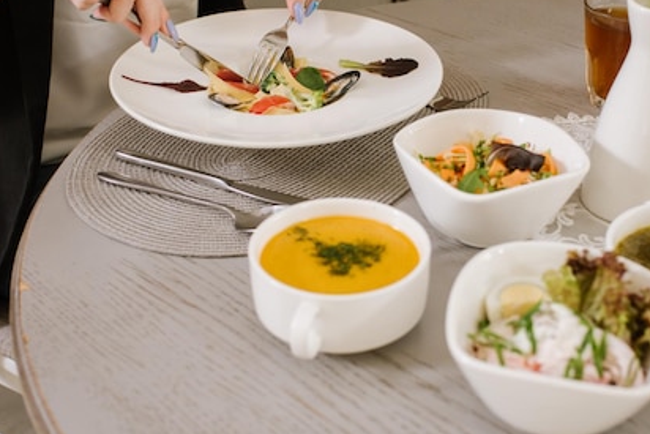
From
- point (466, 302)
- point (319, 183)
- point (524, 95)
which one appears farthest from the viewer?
point (524, 95)

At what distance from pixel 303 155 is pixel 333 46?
265 millimetres

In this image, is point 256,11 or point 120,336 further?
point 256,11

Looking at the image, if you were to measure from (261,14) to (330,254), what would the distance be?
2.26 ft

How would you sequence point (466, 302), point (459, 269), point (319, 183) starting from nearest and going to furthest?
point (466, 302) → point (459, 269) → point (319, 183)

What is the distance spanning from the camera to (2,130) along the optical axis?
1235 millimetres

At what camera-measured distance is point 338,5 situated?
246cm

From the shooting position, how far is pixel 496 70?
4.17ft

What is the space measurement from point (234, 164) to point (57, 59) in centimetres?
49

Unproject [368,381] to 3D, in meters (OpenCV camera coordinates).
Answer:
(0.04, 0.14, 0.72)

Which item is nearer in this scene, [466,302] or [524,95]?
[466,302]

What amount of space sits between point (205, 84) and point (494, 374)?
2.21 ft

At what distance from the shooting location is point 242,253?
0.88 metres

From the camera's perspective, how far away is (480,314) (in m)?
0.69

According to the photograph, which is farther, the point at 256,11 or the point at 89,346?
the point at 256,11

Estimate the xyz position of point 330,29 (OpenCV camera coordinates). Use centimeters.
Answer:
(1, -30, 130)

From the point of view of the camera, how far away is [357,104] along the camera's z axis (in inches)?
42.2

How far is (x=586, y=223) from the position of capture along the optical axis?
0.91m

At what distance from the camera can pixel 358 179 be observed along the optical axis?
1.01 metres

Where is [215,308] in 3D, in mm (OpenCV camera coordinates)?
(-104, 87, 809)

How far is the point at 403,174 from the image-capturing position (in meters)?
1.01

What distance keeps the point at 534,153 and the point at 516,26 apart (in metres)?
0.65

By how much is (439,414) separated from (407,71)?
0.59m
